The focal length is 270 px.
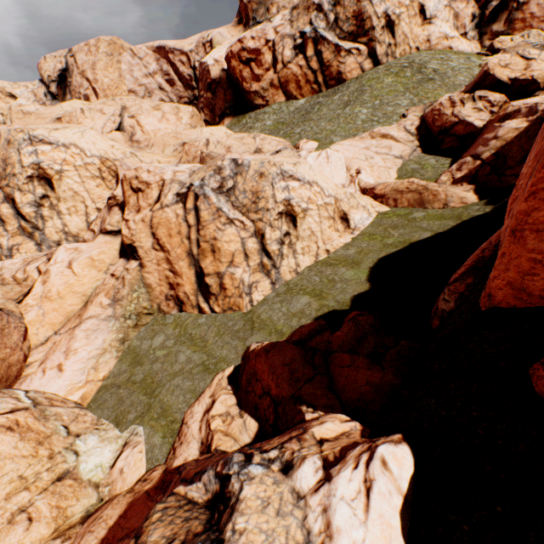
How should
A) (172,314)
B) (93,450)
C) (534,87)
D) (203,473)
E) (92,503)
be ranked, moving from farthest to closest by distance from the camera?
(534,87) → (172,314) → (93,450) → (92,503) → (203,473)

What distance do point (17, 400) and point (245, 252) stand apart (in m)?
12.6

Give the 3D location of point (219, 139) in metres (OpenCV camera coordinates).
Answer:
(-6.00, -15.16, 31.20)

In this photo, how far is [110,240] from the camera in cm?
2097

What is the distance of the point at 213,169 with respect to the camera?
1727cm

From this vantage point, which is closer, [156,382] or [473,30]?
[156,382]

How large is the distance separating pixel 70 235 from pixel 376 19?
53.6 m

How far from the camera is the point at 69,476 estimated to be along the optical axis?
393 inches

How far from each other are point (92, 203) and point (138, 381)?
22.5 metres

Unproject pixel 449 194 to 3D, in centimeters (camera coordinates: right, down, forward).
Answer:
(1148, -504, 1762)

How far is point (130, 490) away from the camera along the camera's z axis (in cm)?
945

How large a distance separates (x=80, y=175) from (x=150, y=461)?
93.2 feet

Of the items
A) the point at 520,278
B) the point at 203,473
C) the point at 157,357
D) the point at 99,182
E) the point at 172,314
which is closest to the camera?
the point at 520,278

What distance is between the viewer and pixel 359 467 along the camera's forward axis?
4441 millimetres

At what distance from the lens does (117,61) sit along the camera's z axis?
68562mm

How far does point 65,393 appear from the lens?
45.1 ft

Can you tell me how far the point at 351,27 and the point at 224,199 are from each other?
153 ft

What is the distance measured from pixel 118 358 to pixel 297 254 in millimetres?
12508

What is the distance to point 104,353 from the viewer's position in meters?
15.7

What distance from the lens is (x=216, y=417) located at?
1040cm

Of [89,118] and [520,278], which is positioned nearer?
[520,278]

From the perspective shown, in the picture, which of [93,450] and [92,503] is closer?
[92,503]

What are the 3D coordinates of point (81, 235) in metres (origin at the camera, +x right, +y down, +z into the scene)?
(-19.97, -3.78, 28.47)
